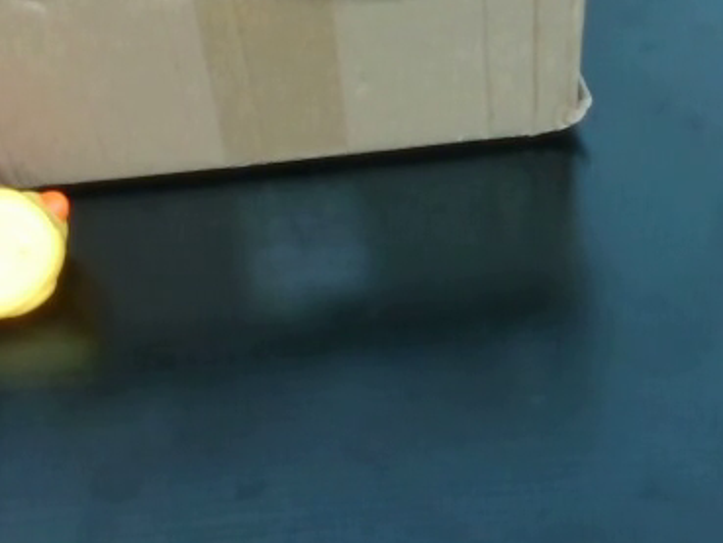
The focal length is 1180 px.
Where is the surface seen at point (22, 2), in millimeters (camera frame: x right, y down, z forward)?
(-121, -96, 436)

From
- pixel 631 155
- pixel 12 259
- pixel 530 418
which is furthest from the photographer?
pixel 631 155

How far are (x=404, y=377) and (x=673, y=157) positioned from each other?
0.525 feet

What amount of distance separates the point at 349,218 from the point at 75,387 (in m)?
0.12

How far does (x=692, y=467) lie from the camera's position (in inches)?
14.51

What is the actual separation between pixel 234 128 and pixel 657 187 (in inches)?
6.77

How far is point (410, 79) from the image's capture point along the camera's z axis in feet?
1.54

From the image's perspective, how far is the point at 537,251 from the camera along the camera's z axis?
0.45 m

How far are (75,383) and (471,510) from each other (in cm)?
14.7

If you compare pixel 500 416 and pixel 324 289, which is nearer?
pixel 500 416

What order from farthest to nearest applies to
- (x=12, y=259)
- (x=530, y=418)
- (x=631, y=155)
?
(x=631, y=155) → (x=12, y=259) → (x=530, y=418)

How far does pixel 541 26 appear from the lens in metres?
0.46

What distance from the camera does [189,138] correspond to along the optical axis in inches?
19.05

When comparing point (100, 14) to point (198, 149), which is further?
point (198, 149)

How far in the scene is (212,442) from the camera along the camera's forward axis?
15.52 inches

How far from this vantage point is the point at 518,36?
0.46 m

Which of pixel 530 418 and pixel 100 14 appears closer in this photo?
pixel 530 418

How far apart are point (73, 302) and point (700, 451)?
0.758ft

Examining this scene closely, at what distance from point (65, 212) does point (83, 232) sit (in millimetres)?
22

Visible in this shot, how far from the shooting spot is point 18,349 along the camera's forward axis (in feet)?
1.42

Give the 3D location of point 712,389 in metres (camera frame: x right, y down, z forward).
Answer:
(0.117, 0.039, 0.391)

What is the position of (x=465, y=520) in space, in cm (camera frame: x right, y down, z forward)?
(3.2, 7.6, 36.2)

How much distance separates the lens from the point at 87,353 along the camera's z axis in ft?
1.41
